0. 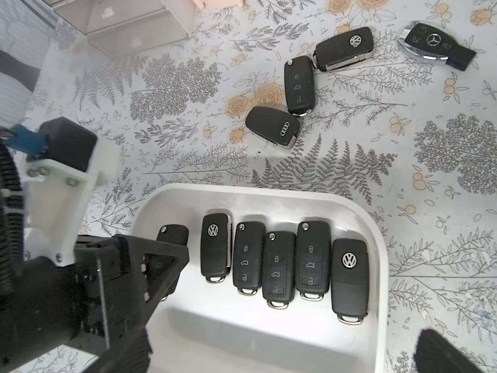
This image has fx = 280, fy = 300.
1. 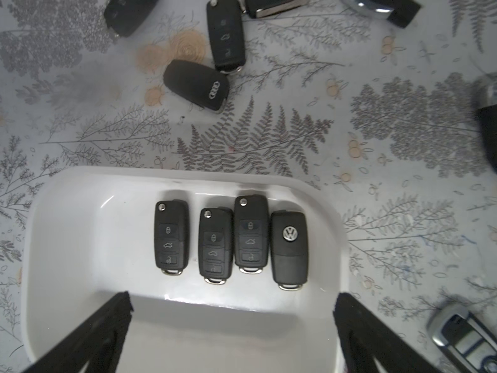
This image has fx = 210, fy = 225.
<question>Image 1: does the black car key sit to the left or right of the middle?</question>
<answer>left</answer>
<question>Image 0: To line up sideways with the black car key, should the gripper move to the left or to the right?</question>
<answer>right</answer>
